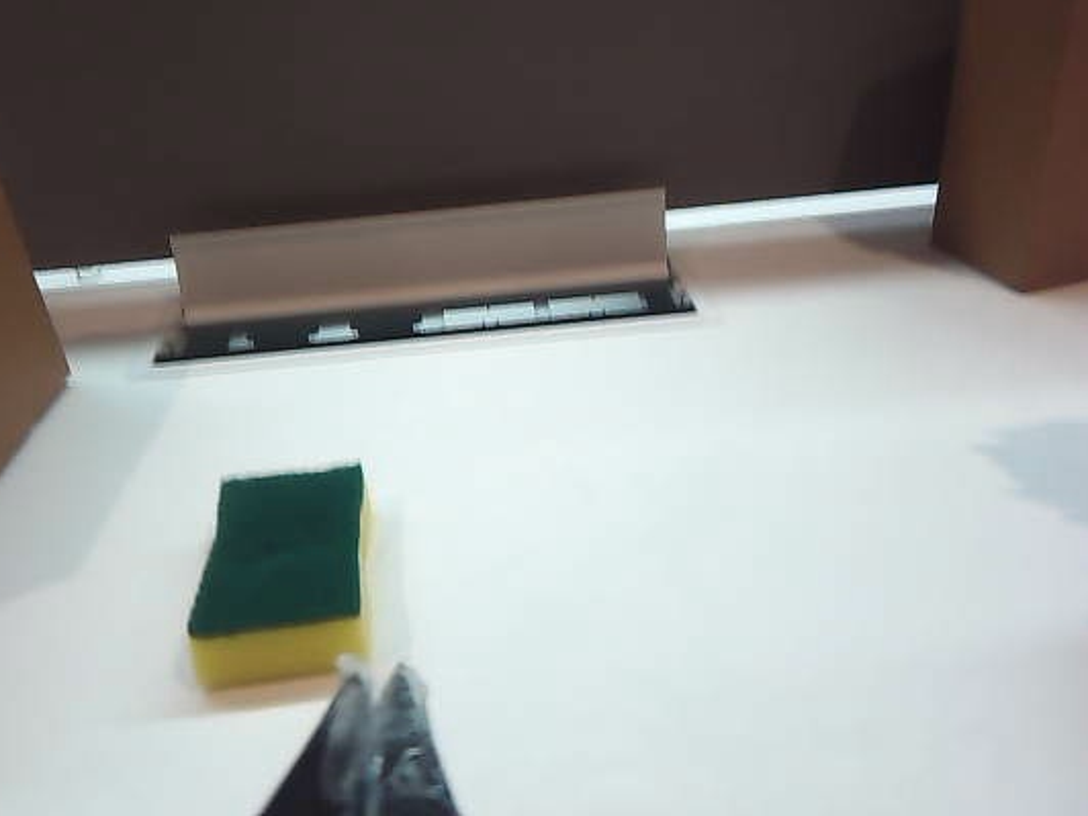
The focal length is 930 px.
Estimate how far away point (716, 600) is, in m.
0.398
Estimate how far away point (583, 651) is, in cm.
38.1
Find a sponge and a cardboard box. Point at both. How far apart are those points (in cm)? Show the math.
Sponge: pixel (279, 610), depth ≈ 37.6 cm
Cardboard box: pixel (1023, 211), depth ≈ 59.8 cm
Difference across the image ≈ 47.0 cm
Depth difference = 59.8 − 37.6 = 22.2 cm
Straight-line distance = √(difference across the image² + depth difference²) = √(47.0² + 22.2²) = 52.0 cm
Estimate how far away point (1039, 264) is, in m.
0.609
